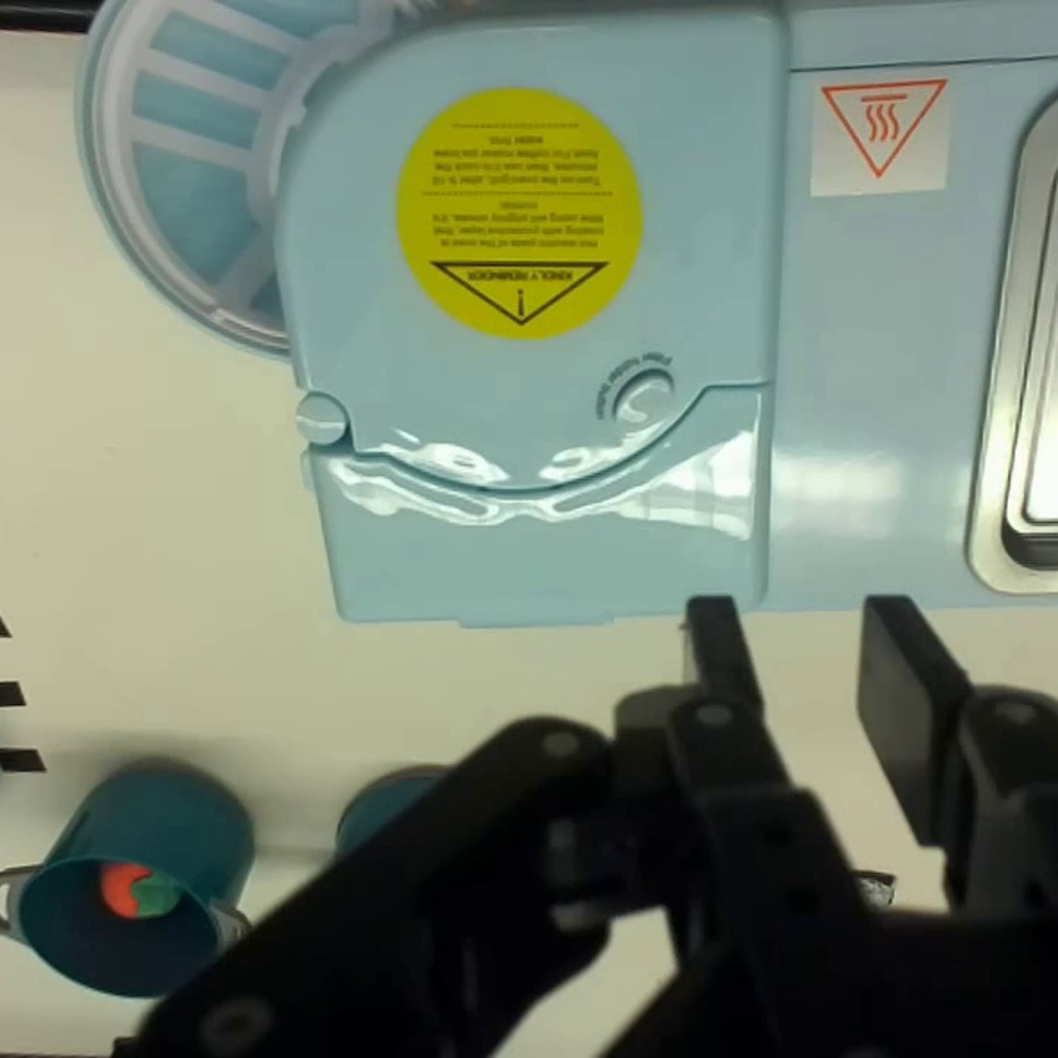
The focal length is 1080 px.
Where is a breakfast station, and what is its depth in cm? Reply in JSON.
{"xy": [880, 338], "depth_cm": 30.6}
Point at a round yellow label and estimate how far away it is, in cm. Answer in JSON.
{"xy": [519, 218], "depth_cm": 29.4}
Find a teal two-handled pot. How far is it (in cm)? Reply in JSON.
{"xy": [187, 807], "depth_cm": 65.6}
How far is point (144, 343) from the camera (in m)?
0.54
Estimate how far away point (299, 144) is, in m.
0.29
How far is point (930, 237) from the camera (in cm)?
29.2
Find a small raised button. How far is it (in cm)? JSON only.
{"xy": [647, 398], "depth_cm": 31.5}
